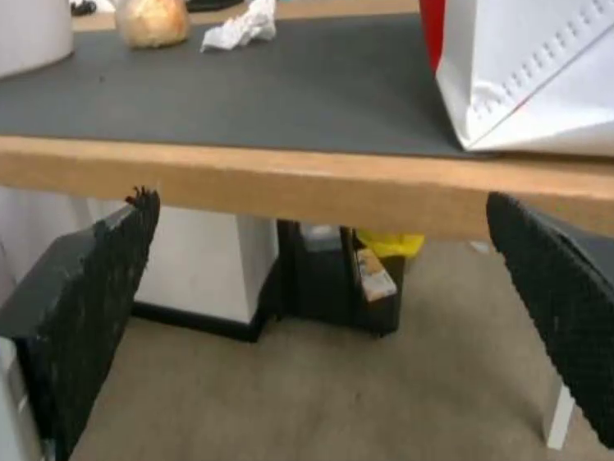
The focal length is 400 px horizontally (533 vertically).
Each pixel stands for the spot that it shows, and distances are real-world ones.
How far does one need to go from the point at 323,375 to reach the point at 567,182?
40.92 inches

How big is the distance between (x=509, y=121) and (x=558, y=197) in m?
0.04

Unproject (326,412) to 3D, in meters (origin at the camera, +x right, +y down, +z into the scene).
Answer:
(0.050, 0.365, 1.093)

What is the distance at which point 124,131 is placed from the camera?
284 mm

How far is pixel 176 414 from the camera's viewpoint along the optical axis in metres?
1.12

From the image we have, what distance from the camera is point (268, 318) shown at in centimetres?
132.5

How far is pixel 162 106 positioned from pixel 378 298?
1.05 metres

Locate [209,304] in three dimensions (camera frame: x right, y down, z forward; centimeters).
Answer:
(-32.0, 18.0, 131.4)

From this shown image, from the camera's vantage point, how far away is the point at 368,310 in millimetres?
1274

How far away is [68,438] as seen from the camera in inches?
3.05

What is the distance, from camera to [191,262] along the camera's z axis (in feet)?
4.26

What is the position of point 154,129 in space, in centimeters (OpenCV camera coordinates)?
(-11.0, -5.5, 28.1)

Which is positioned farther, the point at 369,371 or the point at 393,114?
the point at 369,371

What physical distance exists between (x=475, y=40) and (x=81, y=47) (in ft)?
1.86

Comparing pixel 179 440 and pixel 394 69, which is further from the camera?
pixel 179 440

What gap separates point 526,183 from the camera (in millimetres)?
183

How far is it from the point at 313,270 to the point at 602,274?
51.57 inches

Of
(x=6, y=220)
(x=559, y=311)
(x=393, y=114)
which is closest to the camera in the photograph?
(x=559, y=311)

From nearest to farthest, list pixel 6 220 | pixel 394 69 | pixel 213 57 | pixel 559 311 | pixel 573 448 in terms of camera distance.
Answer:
pixel 559 311 < pixel 394 69 < pixel 213 57 < pixel 573 448 < pixel 6 220

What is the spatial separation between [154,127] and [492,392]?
1101mm

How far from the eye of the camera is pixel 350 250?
132.8 cm

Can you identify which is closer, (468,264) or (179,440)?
(179,440)

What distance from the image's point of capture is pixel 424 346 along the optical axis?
1.22 meters
